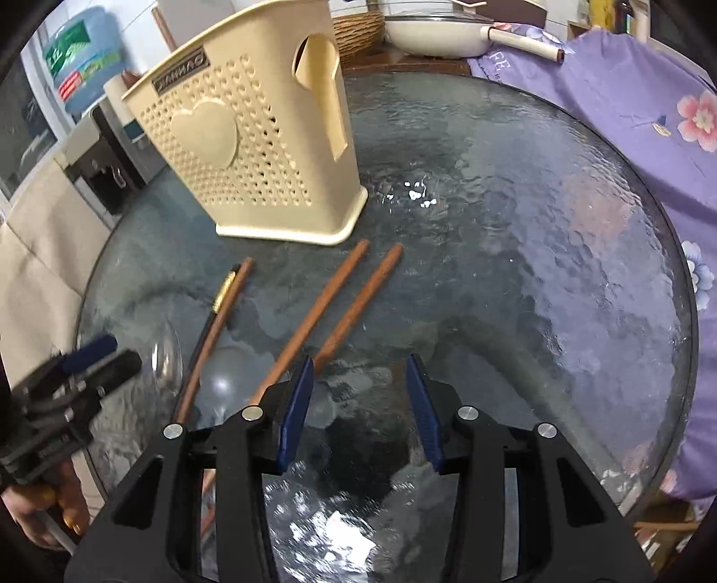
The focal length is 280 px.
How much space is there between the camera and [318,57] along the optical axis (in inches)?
4.10

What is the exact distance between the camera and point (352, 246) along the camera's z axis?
0.616ft

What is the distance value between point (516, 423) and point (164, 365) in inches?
9.17

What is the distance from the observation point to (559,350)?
123mm

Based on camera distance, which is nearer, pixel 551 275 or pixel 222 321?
pixel 551 275

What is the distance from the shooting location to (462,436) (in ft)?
0.228

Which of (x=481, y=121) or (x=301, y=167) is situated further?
(x=481, y=121)

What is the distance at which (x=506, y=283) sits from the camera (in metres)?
0.151

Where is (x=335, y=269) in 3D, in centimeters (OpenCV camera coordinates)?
(-1.5, -1.3, 18.0)

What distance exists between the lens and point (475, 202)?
0.627 feet

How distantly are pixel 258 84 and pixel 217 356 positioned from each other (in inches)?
6.13

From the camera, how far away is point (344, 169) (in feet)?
0.554

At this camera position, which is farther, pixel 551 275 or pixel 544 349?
pixel 551 275

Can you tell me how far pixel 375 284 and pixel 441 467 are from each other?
0.115 metres

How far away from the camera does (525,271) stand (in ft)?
0.500

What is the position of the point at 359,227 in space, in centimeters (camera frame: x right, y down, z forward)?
(0.0, -4.5, 19.7)

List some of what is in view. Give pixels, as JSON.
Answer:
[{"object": "purple flowered cloth", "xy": [636, 112]}, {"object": "white pan", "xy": [439, 32]}]

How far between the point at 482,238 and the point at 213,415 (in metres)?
0.206
